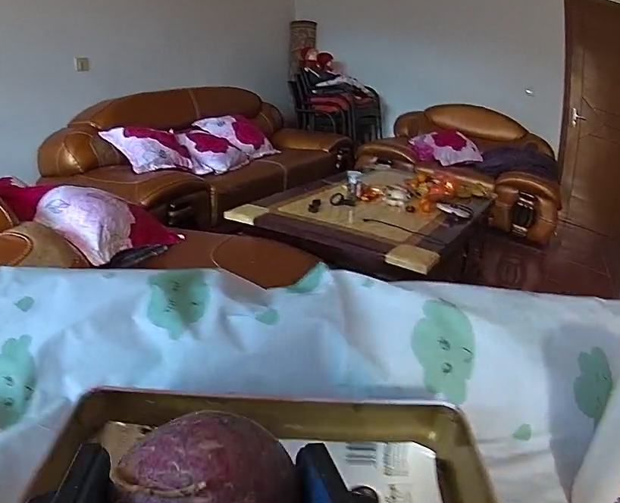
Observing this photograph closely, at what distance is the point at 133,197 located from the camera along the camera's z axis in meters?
1.910

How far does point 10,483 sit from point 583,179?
4472mm

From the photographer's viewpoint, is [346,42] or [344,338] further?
[346,42]

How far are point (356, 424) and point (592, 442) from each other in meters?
0.146

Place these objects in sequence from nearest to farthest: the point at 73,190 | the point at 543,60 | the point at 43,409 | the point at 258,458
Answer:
the point at 258,458, the point at 43,409, the point at 73,190, the point at 543,60

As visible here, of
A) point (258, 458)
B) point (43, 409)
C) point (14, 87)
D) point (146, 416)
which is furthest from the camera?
point (14, 87)

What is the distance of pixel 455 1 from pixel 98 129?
3.295 metres

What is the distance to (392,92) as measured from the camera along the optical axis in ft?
13.804

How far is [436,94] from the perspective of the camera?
158.96 inches

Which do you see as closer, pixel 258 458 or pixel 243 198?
pixel 258 458

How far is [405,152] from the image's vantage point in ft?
11.264

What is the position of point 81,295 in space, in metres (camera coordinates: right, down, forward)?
(-0.149, 0.026, 0.278)

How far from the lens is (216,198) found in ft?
7.569

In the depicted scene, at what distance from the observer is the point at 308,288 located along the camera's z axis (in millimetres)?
316

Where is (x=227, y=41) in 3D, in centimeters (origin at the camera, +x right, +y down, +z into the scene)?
(-58.6, -178.1, 358.9)

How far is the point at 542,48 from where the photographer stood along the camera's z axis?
3491 millimetres

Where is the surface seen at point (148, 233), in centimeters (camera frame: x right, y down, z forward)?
(-51.3, -6.5, 143.1)

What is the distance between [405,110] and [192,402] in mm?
4339

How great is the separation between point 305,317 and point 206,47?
3.621m

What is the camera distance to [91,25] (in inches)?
96.89

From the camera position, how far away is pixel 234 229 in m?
1.714

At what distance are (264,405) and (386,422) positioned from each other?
0.067 m

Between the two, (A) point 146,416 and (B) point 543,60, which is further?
(B) point 543,60
